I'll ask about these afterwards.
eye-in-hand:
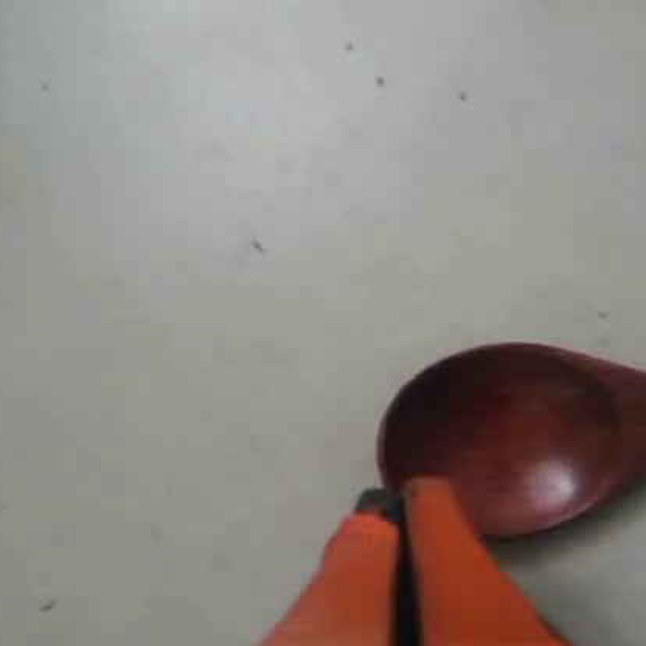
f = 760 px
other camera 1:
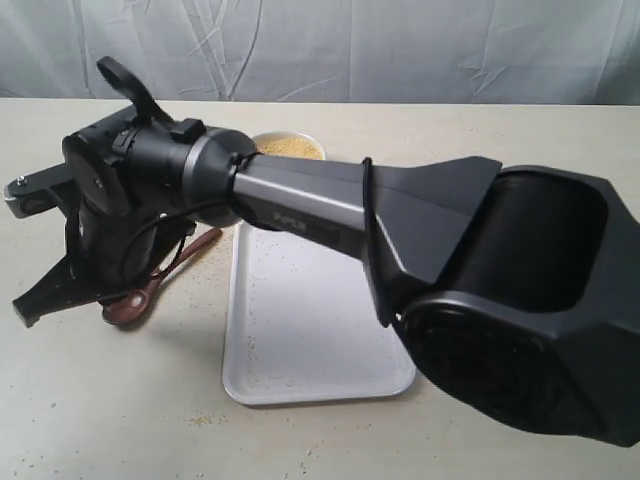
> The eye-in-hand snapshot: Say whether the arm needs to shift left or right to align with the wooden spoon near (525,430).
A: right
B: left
A: right
